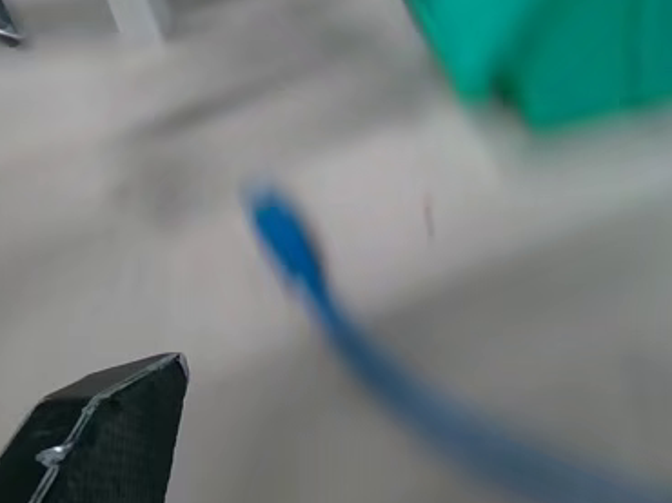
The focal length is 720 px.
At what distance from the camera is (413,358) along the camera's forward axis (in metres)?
0.152

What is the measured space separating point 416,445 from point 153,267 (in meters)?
0.091

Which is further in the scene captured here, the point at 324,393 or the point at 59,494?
the point at 324,393

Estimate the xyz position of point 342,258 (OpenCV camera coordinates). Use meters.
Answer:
(0.002, 0.002, 0.181)

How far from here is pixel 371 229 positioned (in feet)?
0.615

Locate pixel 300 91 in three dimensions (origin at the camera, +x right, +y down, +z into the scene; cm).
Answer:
(-1.2, -5.4, 24.7)

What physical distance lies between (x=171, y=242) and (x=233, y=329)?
4.1 centimetres

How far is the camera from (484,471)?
0.127 m

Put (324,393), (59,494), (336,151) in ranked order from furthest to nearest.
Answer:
(336,151)
(324,393)
(59,494)

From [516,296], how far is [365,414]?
46 mm

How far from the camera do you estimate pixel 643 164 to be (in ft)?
0.620

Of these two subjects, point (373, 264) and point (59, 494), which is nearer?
point (59, 494)

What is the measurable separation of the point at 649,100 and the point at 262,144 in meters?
0.115

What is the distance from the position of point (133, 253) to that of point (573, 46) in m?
0.129

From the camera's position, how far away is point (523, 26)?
0.183 m

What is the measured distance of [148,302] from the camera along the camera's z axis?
0.593 feet

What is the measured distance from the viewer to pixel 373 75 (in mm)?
249

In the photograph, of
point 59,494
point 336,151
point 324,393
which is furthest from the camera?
point 336,151

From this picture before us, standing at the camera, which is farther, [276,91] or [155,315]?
[276,91]

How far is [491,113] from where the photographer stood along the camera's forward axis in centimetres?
22.0

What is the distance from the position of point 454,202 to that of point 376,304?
41 millimetres

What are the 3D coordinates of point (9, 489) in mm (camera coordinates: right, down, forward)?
(-29, 22, 65)

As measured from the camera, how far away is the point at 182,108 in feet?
0.824
